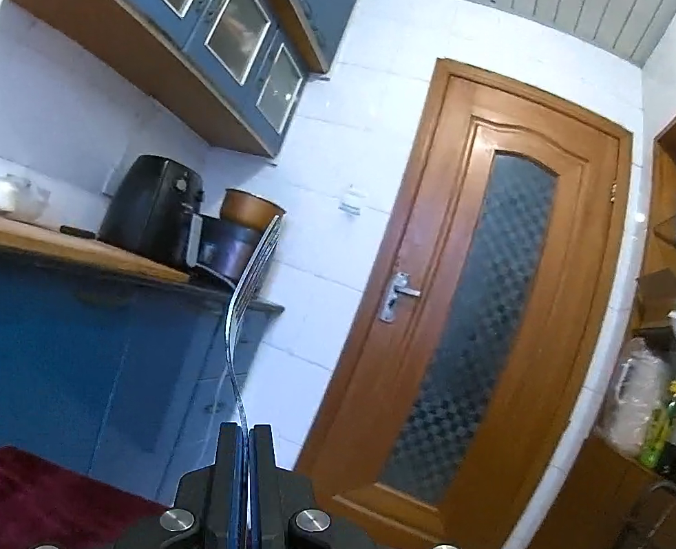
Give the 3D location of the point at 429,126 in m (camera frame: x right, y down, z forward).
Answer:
(0.368, -0.567, 1.548)

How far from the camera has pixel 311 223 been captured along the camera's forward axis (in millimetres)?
1578

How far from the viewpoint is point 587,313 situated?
1342 mm

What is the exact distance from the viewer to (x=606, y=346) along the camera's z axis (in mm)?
1309

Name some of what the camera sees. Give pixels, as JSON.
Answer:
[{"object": "metal fork", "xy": [248, 295]}]

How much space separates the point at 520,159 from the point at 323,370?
3.564 feet

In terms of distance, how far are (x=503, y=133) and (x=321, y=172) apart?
28.93 inches

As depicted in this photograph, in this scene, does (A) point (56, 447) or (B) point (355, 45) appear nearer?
(A) point (56, 447)

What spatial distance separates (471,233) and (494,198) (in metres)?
0.165

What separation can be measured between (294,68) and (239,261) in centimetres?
80.0

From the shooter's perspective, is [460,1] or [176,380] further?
[460,1]

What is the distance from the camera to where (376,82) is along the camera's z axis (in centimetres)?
161.5

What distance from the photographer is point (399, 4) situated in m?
1.654

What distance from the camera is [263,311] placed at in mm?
1464

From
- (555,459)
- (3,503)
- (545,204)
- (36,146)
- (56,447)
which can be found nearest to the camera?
(3,503)

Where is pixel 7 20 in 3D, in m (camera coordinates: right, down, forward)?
(-0.739, -0.667, 0.658)

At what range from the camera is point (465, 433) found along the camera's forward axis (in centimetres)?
137.4

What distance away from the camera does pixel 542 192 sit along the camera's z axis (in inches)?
56.83
